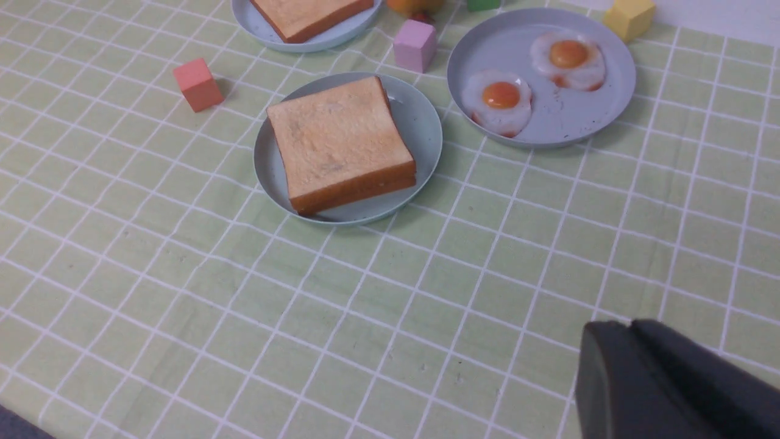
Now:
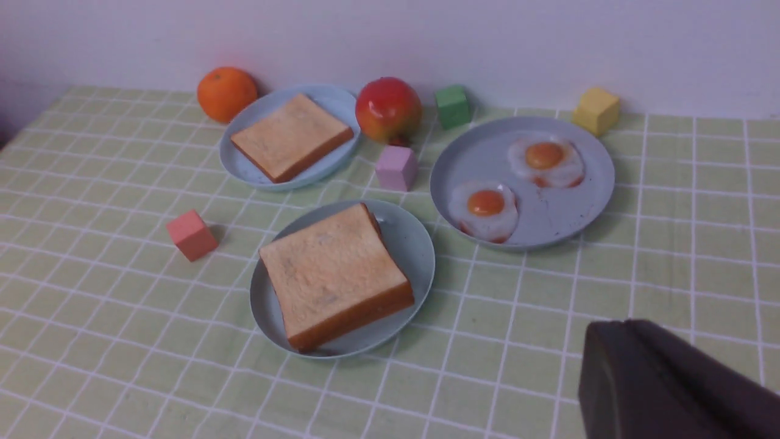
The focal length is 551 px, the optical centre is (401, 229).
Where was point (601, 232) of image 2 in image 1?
[610, 140]
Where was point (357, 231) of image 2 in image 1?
[368, 104]
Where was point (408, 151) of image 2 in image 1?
[430, 29]
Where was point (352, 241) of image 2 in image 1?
[362, 114]
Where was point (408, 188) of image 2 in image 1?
[424, 69]
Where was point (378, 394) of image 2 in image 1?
[370, 263]
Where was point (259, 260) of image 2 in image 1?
[266, 119]
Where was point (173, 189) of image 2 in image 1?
[180, 35]
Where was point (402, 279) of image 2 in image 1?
[408, 158]
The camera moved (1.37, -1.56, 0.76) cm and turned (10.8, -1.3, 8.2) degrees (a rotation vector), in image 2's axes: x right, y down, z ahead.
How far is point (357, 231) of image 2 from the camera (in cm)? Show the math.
In image 1: (368, 104)
Lens distortion: small
Without the rotation = (368, 104) rotated by (-10.8, 1.3, -8.2) degrees = (371, 215)
Shift in y = 215 - 231 = -16 px
Pixels from centre = 215 - 229 = -14 px
Depth = (focal length * move down - pixels from centre * move ahead) / shift = (551 * (-1.56) - (-14) * 0.76) / (-16) = (-859.56 - (-10.64)) / (-16) = -848.92 / (-16) = 53.1 cm
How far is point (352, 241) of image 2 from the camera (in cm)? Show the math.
In image 1: (362, 114)
Lens distortion: small
Without the rotation = (362, 114) rotated by (-10.8, 1.3, -8.2) degrees = (367, 225)
Shift in y = 225 - 241 = -16 px
Pixels from centre = 225 - 229 = -4 px
Depth = (focal length * move down - pixels from centre * move ahead) / shift = (551 * (-1.56) - (-4) * 0.76) / (-16) = (-859.56 - (-3.04)) / (-16) = -856.52 / (-16) = 53.5 cm
